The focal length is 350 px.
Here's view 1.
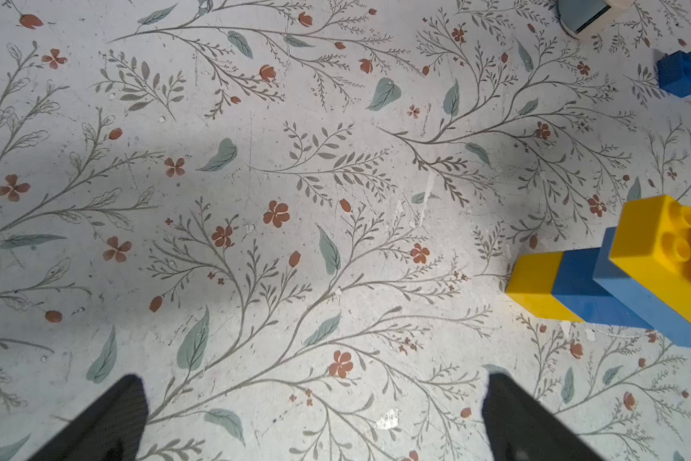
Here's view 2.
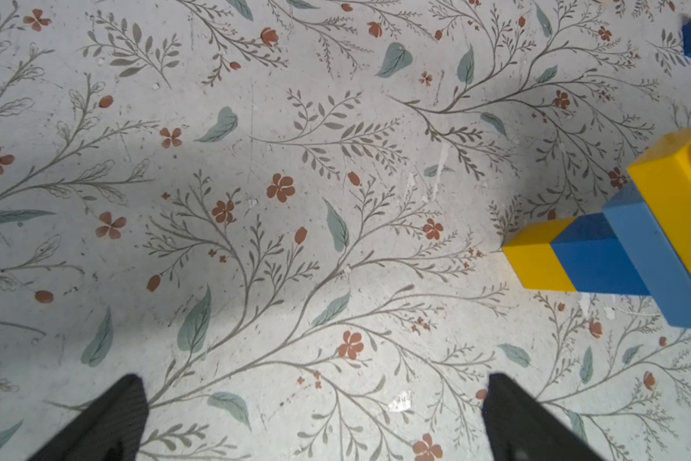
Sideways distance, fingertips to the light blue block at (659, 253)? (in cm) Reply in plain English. Best guess: 16cm right.
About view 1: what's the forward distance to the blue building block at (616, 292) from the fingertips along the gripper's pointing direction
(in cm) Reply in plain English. The blue building block at (616, 292) is 8cm ahead.
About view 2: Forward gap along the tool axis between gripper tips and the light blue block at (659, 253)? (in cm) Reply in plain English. 7cm in the pointing direction.
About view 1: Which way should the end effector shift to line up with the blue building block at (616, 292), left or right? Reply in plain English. The blue building block at (616, 292)? right.
